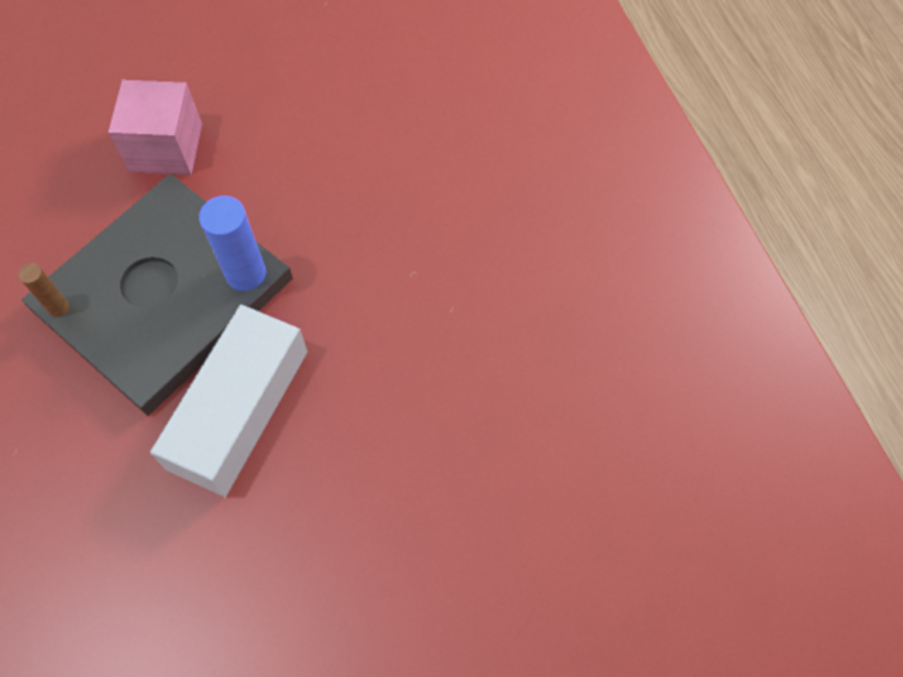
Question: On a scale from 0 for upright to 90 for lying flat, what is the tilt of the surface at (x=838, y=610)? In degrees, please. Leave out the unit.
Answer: 90

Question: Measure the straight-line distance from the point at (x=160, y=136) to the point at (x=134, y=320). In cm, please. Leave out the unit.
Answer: 12.4

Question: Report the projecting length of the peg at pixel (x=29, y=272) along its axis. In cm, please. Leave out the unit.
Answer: 4.5

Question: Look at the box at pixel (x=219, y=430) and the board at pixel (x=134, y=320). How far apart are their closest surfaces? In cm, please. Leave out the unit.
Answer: 0.5

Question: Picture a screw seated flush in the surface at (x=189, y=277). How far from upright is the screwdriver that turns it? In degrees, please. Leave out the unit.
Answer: 0

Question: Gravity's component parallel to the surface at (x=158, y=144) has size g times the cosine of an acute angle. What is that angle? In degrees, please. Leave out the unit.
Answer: 0

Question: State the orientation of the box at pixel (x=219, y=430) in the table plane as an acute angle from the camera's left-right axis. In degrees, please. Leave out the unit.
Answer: 66

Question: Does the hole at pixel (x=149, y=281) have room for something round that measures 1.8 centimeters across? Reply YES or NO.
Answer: YES.

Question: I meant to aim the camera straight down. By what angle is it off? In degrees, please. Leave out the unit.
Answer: 25

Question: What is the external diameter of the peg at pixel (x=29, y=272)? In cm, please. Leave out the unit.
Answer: 1.3

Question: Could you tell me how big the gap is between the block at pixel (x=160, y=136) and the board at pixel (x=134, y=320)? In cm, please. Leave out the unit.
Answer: 1.0

